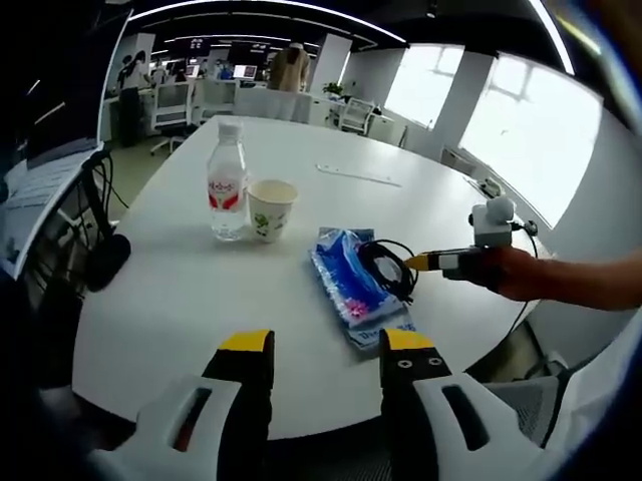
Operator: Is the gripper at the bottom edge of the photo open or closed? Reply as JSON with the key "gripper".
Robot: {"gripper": "open"}
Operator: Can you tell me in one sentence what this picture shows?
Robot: A white table in an office holds a plastic bottle, a paper cup and blue packets with a coiled black cable on top, while someone's arm reaches in from the right.
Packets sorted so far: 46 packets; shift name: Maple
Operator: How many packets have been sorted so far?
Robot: 46 packets
Operator: distance from camera to the spot at pixel x=155, y=177? [cm] Use a full sentence.
Robot: Along the camera's viewing axis, the spot at pixel x=155, y=177 is 35.9 centimetres out.
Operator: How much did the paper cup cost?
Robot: Can't tell from the photo.
Operator: need distance the big white round table at x=171, y=291 to the spot at pixel x=338, y=193
[cm] Reply in plain English.
Robot: Straight-line distance, the big white round table at x=171, y=291 to the spot at pixel x=338, y=193: 41.0 centimetres.
Operator: What's the range from the camera to the big white round table at x=171, y=291? [cm] Use a full sentence.
Robot: The estimated depth of the big white round table at x=171, y=291 from the camera is 21.0 centimetres.
